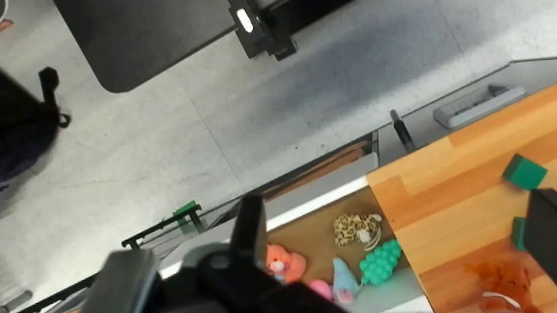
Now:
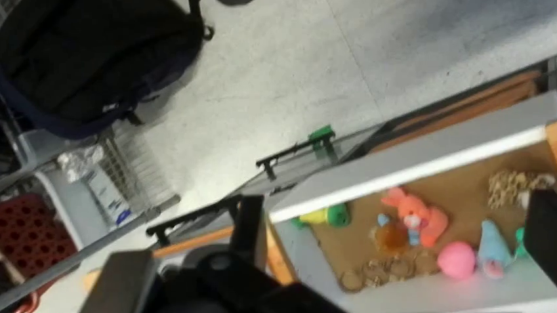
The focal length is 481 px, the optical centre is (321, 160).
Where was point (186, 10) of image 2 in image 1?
[40, 99]
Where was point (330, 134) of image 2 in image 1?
[196, 208]
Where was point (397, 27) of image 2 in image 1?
[250, 110]
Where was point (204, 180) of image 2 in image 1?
[61, 271]
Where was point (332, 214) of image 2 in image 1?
hidden
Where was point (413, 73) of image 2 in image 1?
[267, 149]
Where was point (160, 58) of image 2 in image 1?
[11, 147]
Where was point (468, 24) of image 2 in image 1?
[308, 106]
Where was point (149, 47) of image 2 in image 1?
out of view
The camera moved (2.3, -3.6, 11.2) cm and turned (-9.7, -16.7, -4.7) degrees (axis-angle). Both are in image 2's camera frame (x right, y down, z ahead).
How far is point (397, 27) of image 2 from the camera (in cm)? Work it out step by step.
In image 1: (250, 110)
Lens distortion: small
Without the rotation = (250, 110) rotated by (9.7, 16.7, 4.7) degrees = (399, 25)
Shift in x = 399 − 397 = 2 px, too small to triangulate
Estimated depth ≈ 100.2 cm
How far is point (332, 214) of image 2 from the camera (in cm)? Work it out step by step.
In image 1: hidden, so can't triangulate
Estimated depth ≈ 61.0 cm
